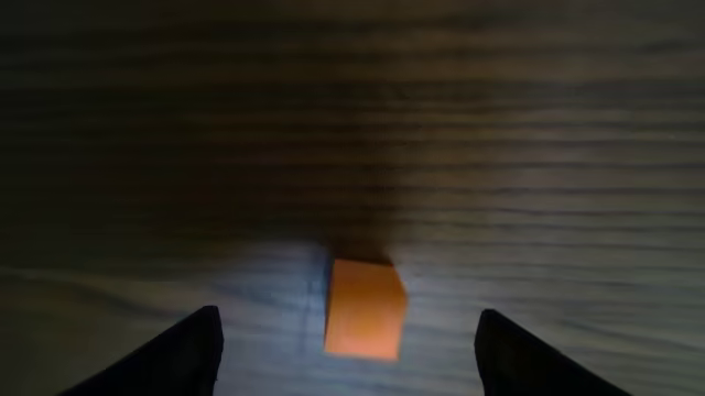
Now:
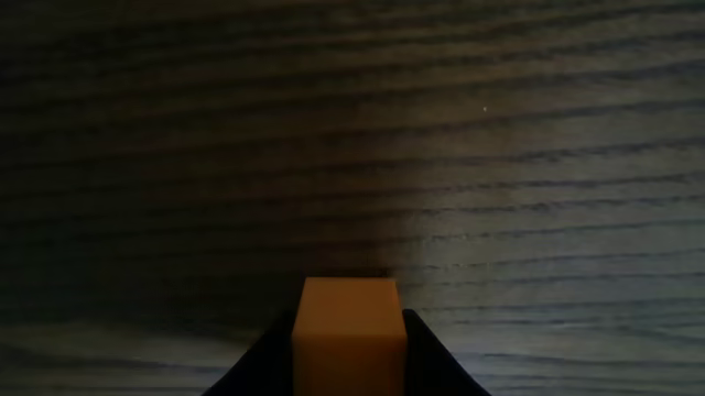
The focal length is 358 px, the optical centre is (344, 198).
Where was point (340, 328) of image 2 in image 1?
[364, 288]
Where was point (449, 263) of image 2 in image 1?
[436, 259]
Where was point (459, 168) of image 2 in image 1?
[446, 193]
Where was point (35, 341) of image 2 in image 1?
[132, 293]
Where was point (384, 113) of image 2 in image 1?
[400, 153]
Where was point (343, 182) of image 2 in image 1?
[368, 195]
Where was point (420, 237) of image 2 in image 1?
[416, 238]
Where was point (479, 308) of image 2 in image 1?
[455, 295]
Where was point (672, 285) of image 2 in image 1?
[589, 288]
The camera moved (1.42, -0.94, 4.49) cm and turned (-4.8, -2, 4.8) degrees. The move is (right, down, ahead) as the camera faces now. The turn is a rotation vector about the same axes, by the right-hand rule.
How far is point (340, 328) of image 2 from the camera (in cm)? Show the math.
Same point in image 1: (364, 288)
Lens distortion: small
Corrected for the turn = (364, 288) rotated by (4.8, 2, -4.8) degrees = (382, 254)
Parallax in y = 254 - 328 = -74 px
Pixels from centre = 254 - 198 = 56 px
Depth = (focal length * move down - pixels from centre * move ahead) / parallax = (358 * (-0.94) - 56 * 4.49) / (-74) = (-336.52 - 251.44) / (-74) = -587.96 / (-74) = 7.9 cm
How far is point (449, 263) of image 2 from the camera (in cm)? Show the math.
Same point in image 1: (436, 259)
Lens distortion: small
Corrected for the turn = (436, 259) rotated by (4.8, 2, -4.8) degrees = (452, 221)
Parallax in y = 221 - 263 = -42 px
Pixels from centre = 221 - 198 = 23 px
Depth = (focal length * move down - pixels from centre * move ahead) / parallax = (358 * (-0.94) - 23 * 4.49) / (-42) = (-336.52 - 103.27) / (-42) = -439.79 / (-42) = 10.5 cm
